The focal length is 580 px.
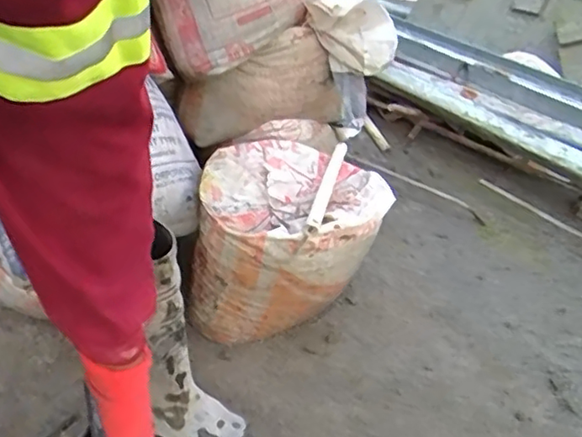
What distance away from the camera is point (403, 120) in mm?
1577

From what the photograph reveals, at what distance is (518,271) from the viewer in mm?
1178

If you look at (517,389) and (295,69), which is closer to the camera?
(517,389)

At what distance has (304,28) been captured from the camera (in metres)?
1.04

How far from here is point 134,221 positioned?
405 millimetres

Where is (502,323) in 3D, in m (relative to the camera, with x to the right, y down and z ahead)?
(0.381, 0.189, 1.050)

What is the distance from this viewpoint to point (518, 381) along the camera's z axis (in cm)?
94.8

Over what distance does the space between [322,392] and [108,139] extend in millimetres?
673

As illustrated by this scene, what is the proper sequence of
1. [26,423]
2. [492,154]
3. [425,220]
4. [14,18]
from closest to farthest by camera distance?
[14,18], [26,423], [425,220], [492,154]

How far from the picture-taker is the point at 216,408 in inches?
31.80

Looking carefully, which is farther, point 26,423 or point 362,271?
point 362,271

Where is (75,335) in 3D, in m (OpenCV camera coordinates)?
(-0.165, 0.090, 0.447)

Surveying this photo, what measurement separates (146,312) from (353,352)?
58.3cm

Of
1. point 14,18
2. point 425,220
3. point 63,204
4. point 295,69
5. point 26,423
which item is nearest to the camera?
point 14,18

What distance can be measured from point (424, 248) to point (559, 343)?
32.1cm

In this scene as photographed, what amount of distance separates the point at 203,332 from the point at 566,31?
4.359 feet

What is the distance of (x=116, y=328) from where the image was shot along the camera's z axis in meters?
0.42

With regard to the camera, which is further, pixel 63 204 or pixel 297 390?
pixel 297 390

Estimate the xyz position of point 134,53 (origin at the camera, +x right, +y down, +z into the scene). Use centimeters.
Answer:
(-8.6, -9.1, 32.0)

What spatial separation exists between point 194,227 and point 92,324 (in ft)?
1.76

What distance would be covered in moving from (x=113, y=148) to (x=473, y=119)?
3.811 ft

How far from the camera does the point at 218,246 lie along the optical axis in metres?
0.88

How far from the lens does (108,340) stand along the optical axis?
1.427 feet
